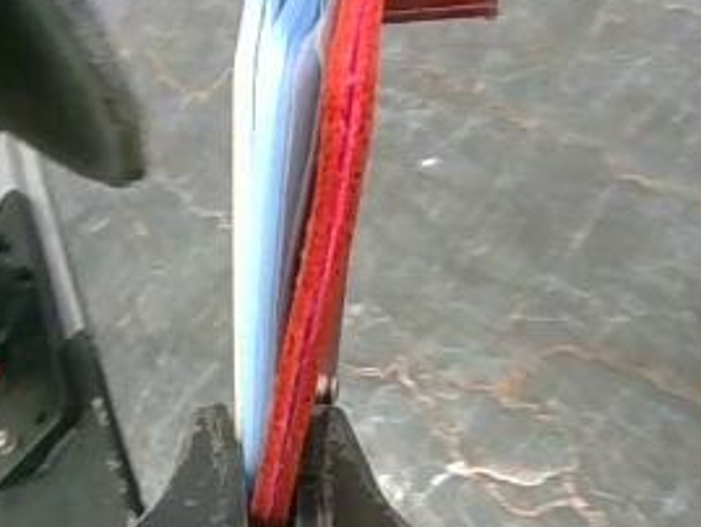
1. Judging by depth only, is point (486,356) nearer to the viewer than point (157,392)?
yes
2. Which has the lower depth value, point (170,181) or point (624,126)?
point (624,126)
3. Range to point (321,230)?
around 4.1 inches
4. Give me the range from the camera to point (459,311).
around 14.0 inches
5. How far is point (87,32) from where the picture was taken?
around 6.5 inches
